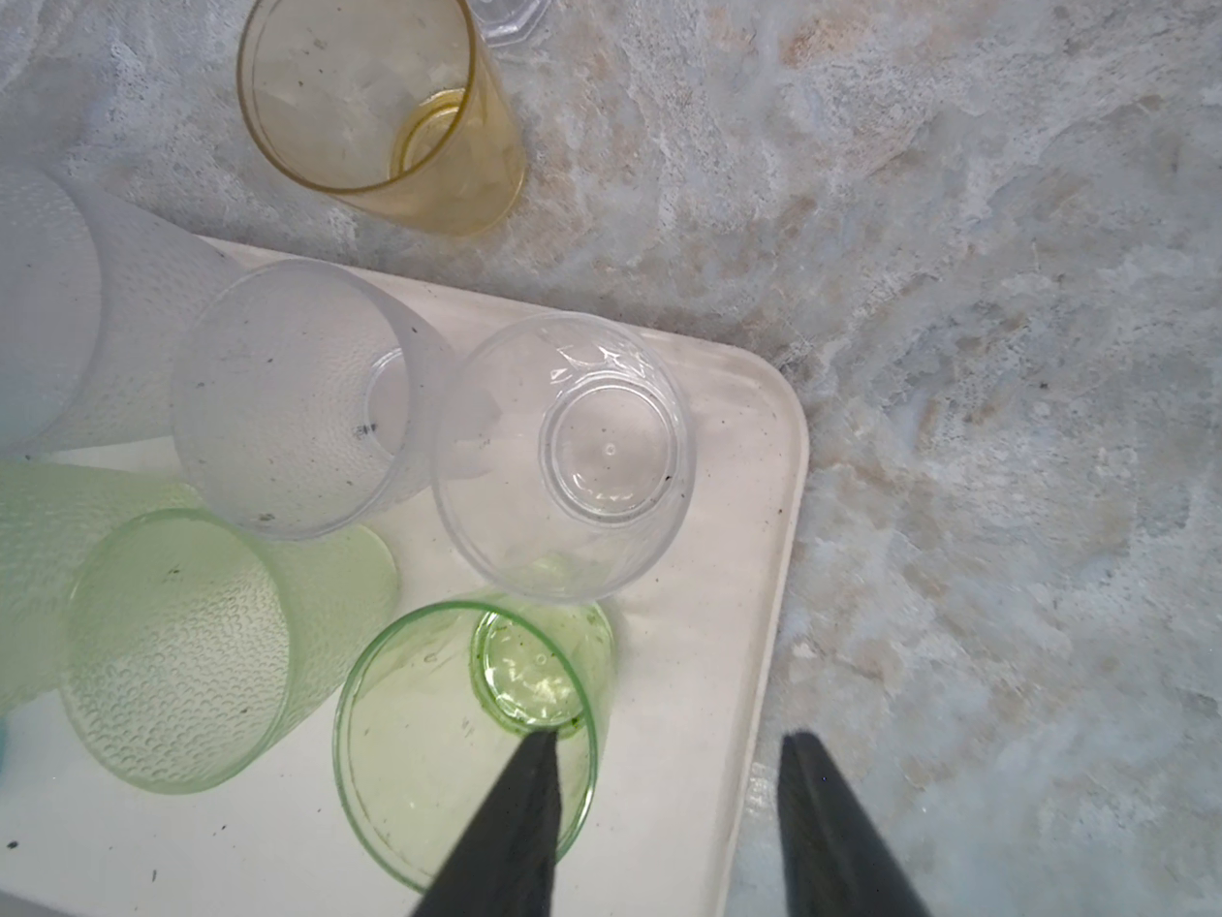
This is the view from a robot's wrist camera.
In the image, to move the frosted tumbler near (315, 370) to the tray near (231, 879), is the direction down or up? down
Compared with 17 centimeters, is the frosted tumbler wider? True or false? False
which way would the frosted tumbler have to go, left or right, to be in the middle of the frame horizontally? right
